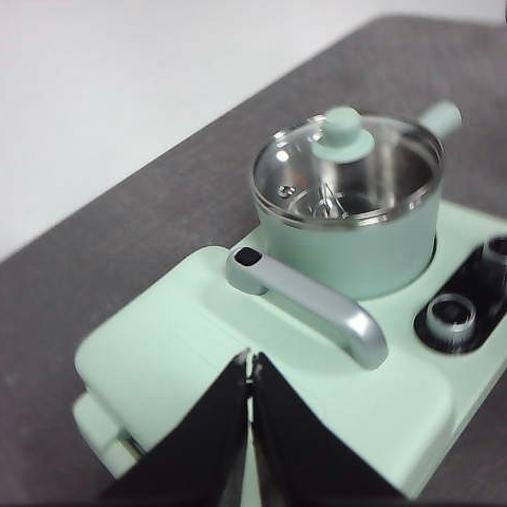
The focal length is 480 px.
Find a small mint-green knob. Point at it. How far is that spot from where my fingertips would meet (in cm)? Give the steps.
Where the fingertips would meet: at (253, 369), depth ≈ 12.3 cm
Small mint-green knob: at (343, 143), depth ≈ 37.4 cm
Forward = object depth − fingertip depth = 37.4 − 12.3 = 25.1 cm
Right of the fingertips ≈ 7.2 cm
Down from the fingertips ≈ -11.6 cm
Total distance = √(forward² + right² + down²) = √(25.1² + 7.2² + (-11.6)²) = 28.6 cm
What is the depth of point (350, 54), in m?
0.884
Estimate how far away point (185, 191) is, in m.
0.677
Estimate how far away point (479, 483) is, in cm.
33.8
